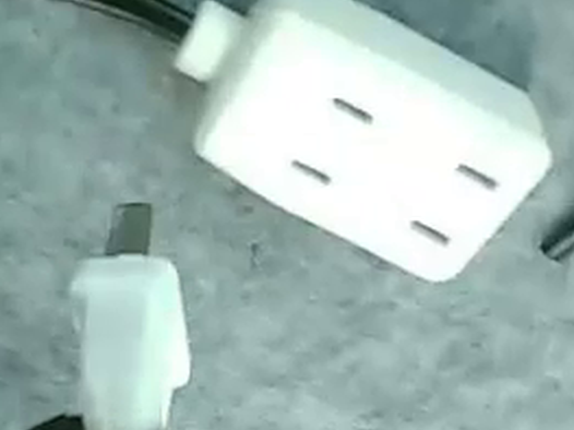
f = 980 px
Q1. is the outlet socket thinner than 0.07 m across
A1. yes

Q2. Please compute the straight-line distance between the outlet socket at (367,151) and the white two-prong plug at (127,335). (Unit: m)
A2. 0.046 m

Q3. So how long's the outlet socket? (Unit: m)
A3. 0.056 m

